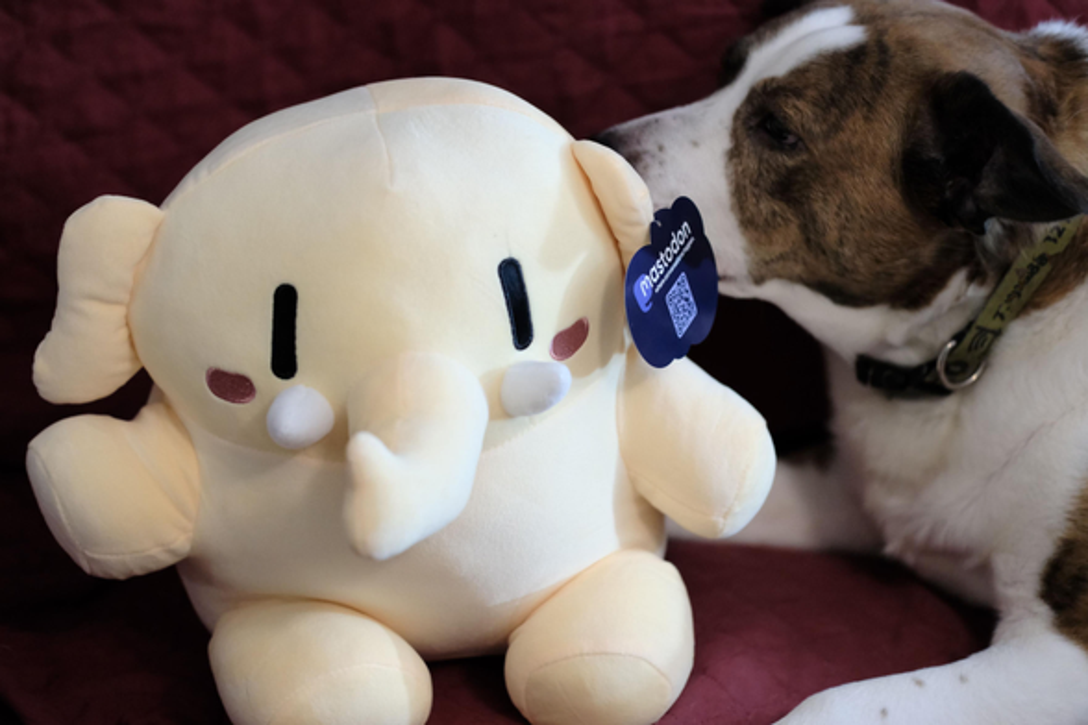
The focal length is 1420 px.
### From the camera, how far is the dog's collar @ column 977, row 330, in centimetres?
~69 centimetres.

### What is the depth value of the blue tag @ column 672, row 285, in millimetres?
~558 millimetres.

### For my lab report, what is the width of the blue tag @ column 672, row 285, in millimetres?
~36 millimetres.

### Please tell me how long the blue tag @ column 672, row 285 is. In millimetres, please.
~68 millimetres.

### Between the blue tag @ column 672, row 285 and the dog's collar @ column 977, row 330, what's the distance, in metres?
~0.21 metres.

